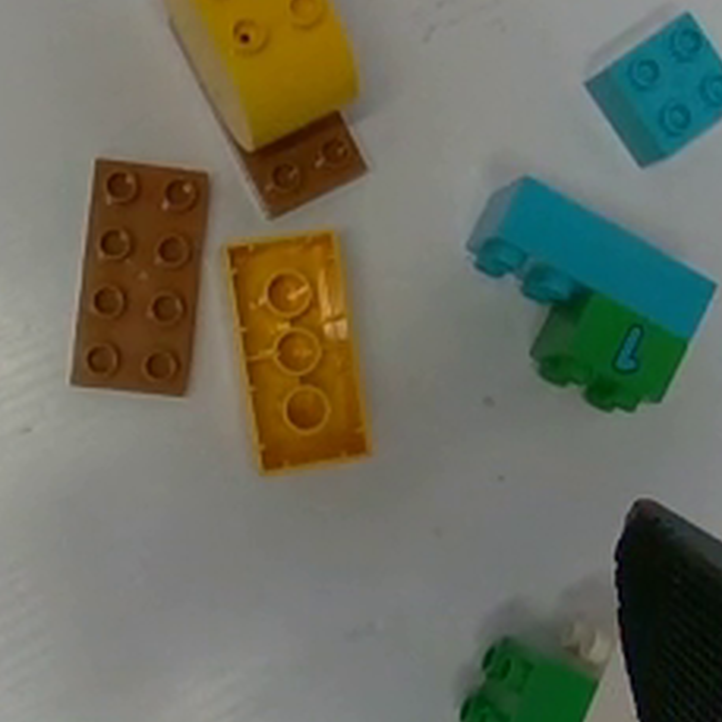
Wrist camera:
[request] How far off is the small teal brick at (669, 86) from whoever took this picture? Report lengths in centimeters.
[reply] It's roughly 35.7 cm from the lens.
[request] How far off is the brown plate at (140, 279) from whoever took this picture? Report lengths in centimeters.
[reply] It's roughly 34.3 cm from the lens.
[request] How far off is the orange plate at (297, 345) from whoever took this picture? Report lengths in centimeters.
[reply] It's roughly 34.5 cm from the lens.
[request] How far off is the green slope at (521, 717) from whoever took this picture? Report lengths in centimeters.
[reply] It's roughly 33.4 cm from the lens.
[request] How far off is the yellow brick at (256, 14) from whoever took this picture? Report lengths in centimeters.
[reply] It's roughly 31.0 cm from the lens.
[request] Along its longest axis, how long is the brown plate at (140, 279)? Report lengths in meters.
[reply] 0.062 m, roughly.
